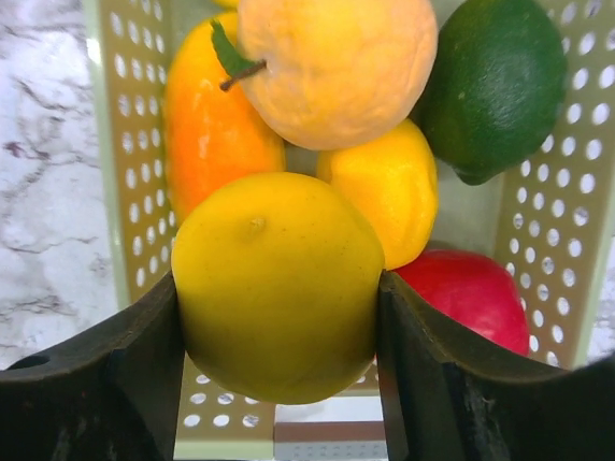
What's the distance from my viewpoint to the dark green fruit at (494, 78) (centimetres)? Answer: The range from the camera to the dark green fruit at (494, 78) is 17.6 centimetres.
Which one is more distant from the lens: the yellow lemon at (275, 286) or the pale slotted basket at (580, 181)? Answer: Depth comparison of the yellow lemon at (275, 286) and the pale slotted basket at (580, 181): the farther is the pale slotted basket.
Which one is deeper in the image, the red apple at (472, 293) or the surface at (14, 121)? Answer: Ranking the surface at (14, 121) and the red apple at (472, 293) by depth, the farther comes out as the surface at (14, 121).
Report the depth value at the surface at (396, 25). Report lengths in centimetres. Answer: The surface at (396, 25) lies at roughly 13.3 centimetres from the camera.
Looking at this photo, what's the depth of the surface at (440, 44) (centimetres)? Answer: The surface at (440, 44) has a depth from the camera of 19.0 centimetres.
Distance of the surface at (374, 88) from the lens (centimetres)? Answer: The distance from the camera to the surface at (374, 88) is 14.0 centimetres.
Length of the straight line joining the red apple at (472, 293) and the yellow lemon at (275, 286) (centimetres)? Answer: The estimated distance from the yellow lemon at (275, 286) to the red apple at (472, 293) is 12.5 centimetres.
